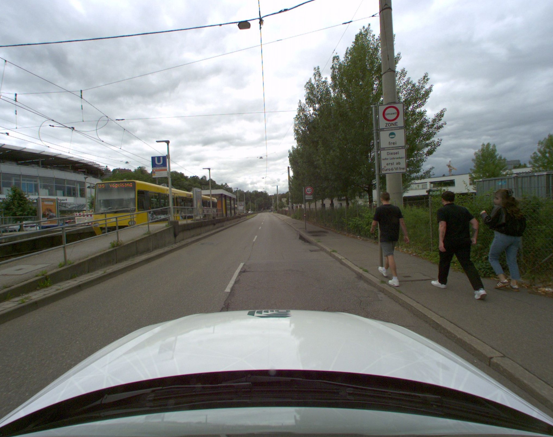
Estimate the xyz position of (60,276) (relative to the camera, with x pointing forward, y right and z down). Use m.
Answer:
(5.51, -4.68, 1.23)

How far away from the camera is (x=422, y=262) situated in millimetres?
6821

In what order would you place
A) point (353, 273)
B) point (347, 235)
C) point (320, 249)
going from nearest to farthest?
point (353, 273), point (320, 249), point (347, 235)

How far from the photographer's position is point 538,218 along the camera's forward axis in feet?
17.8

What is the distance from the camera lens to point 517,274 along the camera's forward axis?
176 inches

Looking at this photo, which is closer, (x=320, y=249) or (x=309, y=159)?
(x=320, y=249)

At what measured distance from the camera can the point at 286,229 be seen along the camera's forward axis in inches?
886

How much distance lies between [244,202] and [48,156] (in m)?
35.0

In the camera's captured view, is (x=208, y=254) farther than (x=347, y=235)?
No

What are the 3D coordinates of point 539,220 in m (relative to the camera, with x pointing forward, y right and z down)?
(5.34, 5.10, 0.04)

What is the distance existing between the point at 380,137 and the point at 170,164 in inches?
391

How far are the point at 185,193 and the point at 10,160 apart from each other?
46683 mm

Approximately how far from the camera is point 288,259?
8790 mm

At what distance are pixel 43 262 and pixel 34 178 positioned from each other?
173ft

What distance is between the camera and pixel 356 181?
1575 centimetres

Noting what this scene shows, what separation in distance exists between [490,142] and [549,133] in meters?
6.71

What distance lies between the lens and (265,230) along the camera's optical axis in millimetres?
21125

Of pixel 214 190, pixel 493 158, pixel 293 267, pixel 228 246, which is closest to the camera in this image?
pixel 293 267

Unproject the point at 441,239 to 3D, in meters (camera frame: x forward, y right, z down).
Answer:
(4.32, 2.61, 0.32)

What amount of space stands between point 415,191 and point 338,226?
162 feet

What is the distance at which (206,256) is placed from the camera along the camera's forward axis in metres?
9.62

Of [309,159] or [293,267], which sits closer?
[293,267]

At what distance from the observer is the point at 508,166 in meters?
40.0
